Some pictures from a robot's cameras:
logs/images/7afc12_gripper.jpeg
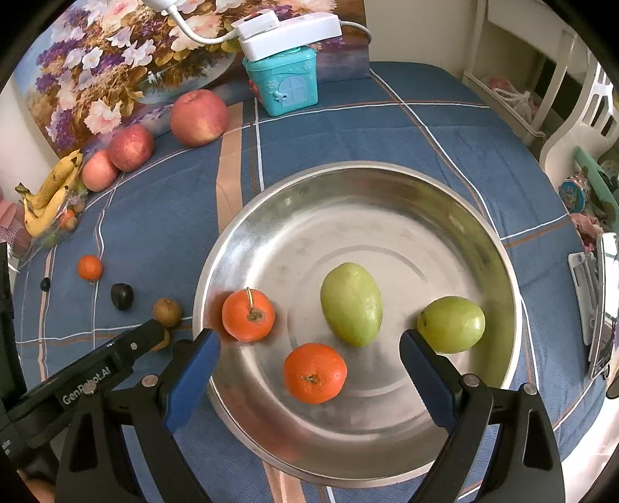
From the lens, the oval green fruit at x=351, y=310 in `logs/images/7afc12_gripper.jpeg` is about 5.7 in away.
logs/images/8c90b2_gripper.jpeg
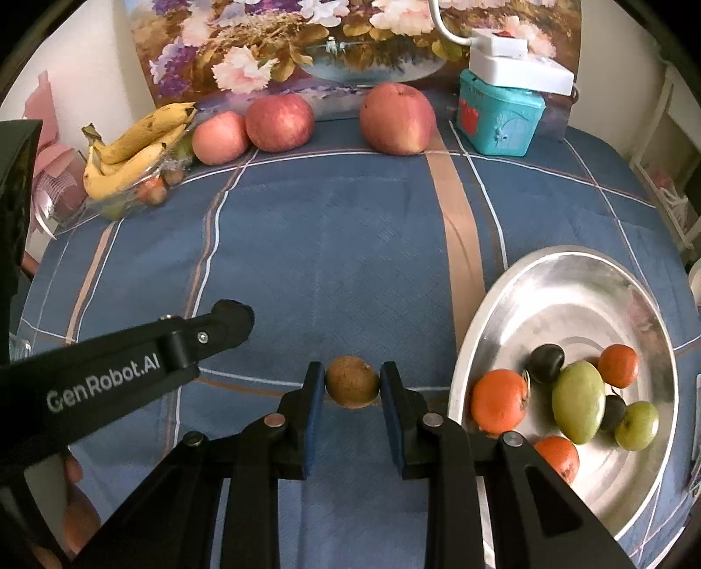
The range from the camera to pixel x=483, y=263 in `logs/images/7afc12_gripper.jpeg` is 5.9 in.
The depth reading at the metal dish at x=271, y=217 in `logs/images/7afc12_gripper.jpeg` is 7.2 in.
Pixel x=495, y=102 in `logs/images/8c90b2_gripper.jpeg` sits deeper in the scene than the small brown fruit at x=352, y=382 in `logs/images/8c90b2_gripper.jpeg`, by 2.2 in.
